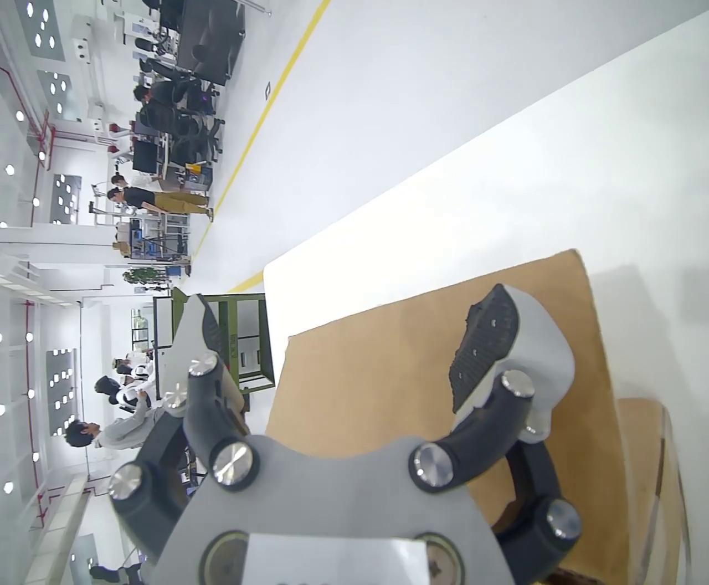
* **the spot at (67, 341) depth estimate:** 16.7ft
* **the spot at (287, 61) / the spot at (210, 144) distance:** 6.8ft
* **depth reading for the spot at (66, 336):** 16.7ft
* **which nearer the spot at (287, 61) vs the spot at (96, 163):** The spot at (287, 61)
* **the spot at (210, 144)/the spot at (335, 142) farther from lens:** The spot at (210, 144)
